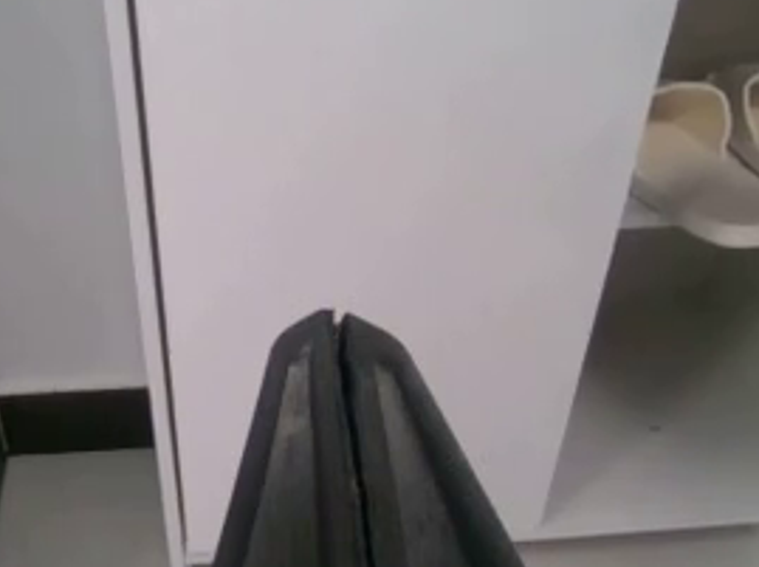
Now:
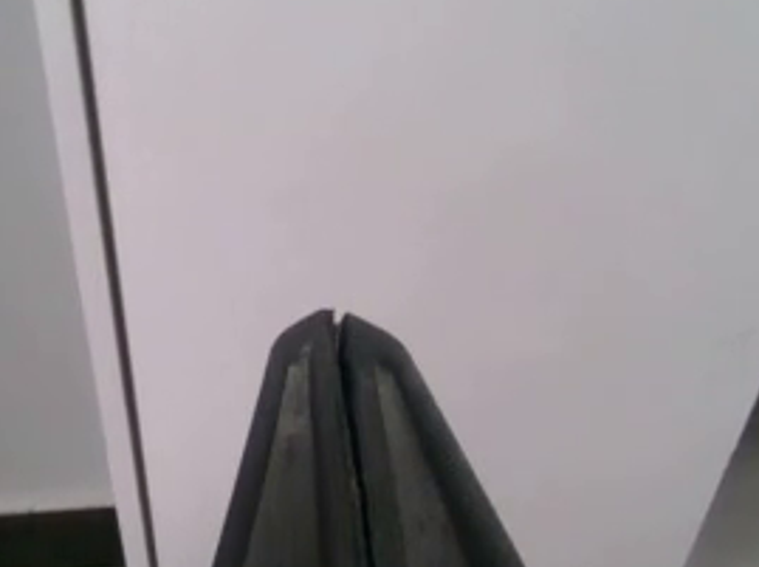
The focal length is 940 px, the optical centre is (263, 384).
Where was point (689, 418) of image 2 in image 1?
[571, 231]
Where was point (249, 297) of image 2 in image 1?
[234, 115]
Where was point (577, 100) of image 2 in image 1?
out of view
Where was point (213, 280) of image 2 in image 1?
[208, 100]
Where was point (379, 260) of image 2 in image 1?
[327, 87]
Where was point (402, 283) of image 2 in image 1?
[344, 107]
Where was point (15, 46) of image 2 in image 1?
out of view
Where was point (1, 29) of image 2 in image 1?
out of view
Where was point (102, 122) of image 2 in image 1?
out of view
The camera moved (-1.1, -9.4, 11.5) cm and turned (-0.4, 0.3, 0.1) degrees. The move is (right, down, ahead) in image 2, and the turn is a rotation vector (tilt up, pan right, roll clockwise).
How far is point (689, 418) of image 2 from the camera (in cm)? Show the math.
Same point in image 1: (571, 231)
Lens distortion: small
Without the rotation = (571, 231) rotated by (0.4, -0.3, -0.1) degrees = (566, 224)
Parallax in y = 224 − 418 = -194 px
Pixels from centre = 224 − 384 = -160 px
Depth = (focal length × move down − pixels from centre × move ahead) ÷ parallax = (940 × (-9.4) − (-160) × 11.5) ÷ (-194) = (-8836 − (-1840)) ÷ (-194) = -6996 ÷ (-194) = 36.1 cm
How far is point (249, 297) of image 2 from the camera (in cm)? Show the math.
Same point in image 1: (234, 115)
Lens distortion: small
Without the rotation = (234, 115) rotated by (0.4, -0.3, -0.1) degrees = (229, 108)
Parallax in y = 108 − 297 = -189 px
Pixels from centre = 108 − 384 = -276 px
Depth = (focal length × move down − pixels from centre × move ahead) ÷ parallax = (940 × (-9.4) − (-276) × 11.5) ÷ (-189) = (-8836 − (-3174)) ÷ (-189) = -5662 ÷ (-189) = 30.0 cm
